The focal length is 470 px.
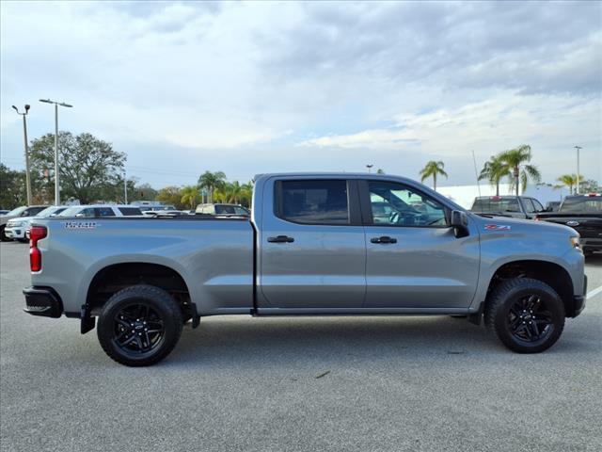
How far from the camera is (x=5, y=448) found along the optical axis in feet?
10.1

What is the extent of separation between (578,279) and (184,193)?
66753mm

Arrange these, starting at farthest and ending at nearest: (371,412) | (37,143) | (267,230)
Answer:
(37,143)
(267,230)
(371,412)

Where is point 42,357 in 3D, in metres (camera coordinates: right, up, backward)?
(-2.70, -1.37, -4.91)

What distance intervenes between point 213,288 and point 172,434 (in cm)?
164

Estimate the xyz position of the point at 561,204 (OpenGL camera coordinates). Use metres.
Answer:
(7.11, 0.58, -12.85)

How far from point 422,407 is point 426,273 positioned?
4.94 ft

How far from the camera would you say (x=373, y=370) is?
4.42m

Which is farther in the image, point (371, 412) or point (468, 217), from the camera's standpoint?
point (468, 217)

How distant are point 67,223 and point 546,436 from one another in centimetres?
446

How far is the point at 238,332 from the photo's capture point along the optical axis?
19.0ft

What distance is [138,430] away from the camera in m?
3.30

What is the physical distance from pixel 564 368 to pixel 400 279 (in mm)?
1718

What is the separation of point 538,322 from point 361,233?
2100mm

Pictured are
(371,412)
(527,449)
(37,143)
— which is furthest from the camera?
(37,143)

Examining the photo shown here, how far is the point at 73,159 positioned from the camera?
2244 inches

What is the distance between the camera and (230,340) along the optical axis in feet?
17.9

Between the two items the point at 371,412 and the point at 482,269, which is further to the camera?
the point at 482,269

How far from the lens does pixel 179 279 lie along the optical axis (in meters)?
5.00

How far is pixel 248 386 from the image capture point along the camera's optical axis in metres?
4.09

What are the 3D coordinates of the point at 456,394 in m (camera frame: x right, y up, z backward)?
(1.28, -1.38, -3.86)

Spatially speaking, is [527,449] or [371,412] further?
[371,412]

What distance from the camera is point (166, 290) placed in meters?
5.02
